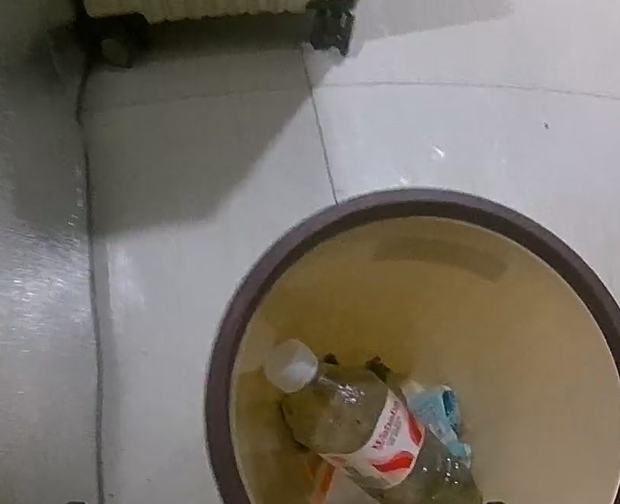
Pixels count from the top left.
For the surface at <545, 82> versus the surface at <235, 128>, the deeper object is the surface at <545, 82>.
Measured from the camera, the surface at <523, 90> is 30 inches away.
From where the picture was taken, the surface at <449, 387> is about 19 inches away.
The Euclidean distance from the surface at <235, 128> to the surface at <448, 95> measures 11 inches.
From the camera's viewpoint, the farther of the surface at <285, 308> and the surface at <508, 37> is the surface at <508, 37>.
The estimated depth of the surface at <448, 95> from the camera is 29 inches.
